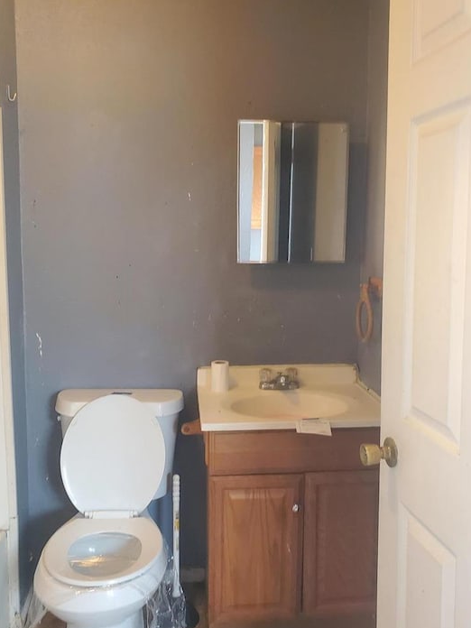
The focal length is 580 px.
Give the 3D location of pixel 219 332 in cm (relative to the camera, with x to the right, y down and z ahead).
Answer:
(-6, 7, 230)

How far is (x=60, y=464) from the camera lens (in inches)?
80.6

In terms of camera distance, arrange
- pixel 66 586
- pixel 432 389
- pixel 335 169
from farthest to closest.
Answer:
pixel 335 169, pixel 66 586, pixel 432 389

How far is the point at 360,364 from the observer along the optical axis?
2322mm

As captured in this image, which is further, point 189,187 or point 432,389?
point 189,187

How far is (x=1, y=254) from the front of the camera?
6.52 feet

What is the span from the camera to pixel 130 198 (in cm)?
220

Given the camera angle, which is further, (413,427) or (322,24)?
(322,24)

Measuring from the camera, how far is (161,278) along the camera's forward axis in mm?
2253

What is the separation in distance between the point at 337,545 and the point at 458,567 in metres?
1.06

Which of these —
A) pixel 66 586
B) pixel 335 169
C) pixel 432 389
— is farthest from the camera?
pixel 335 169

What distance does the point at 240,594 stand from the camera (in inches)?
77.3

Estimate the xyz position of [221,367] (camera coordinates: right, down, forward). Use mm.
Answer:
(-53, 201, 2179)

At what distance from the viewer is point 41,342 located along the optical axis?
7.35 feet

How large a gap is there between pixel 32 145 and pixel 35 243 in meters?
0.36

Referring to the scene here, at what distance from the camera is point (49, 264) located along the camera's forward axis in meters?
2.21

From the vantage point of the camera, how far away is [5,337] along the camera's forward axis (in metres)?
2.02

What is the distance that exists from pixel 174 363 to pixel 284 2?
4.73 feet

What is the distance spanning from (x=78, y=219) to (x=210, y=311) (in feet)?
2.02

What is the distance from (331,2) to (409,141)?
131 cm

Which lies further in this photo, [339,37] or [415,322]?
[339,37]

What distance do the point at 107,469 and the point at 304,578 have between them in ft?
2.52

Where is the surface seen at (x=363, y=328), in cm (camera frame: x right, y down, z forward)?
(50, 6, 228)
